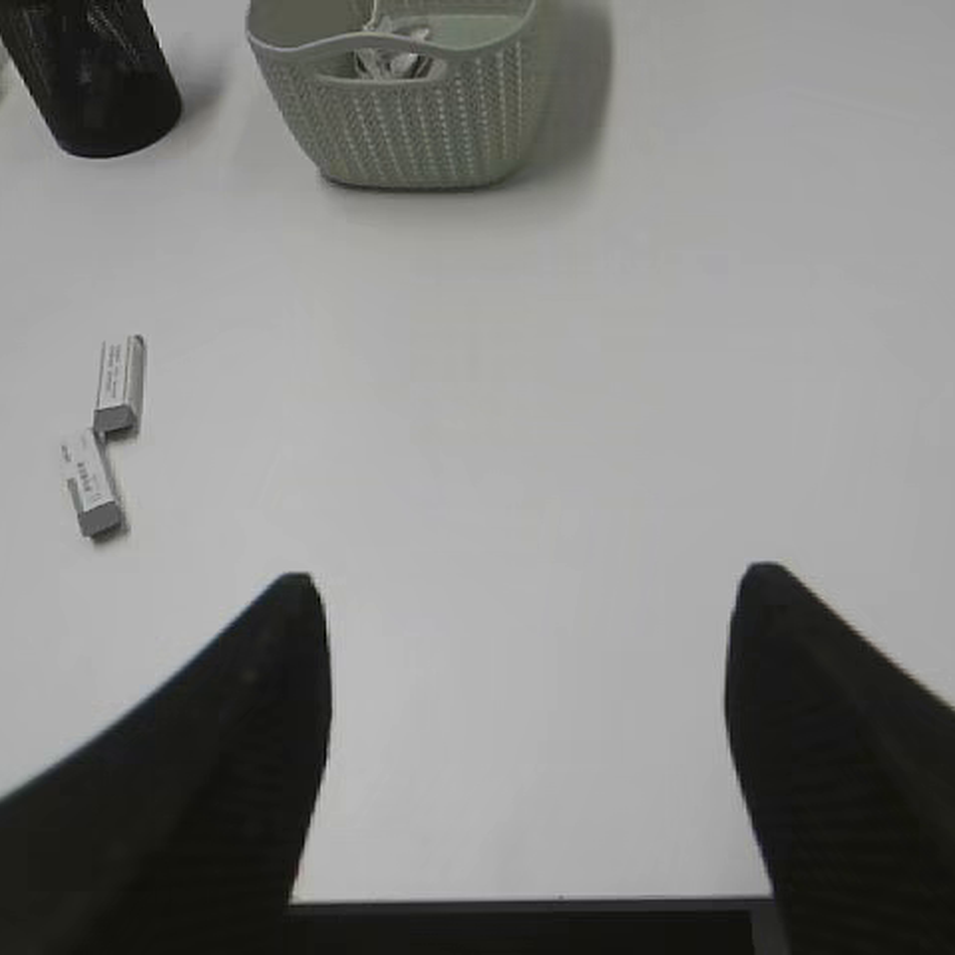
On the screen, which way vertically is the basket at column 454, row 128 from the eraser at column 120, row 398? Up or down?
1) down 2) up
2
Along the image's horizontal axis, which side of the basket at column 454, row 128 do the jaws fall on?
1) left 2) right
2
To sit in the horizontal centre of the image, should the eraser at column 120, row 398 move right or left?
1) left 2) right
2
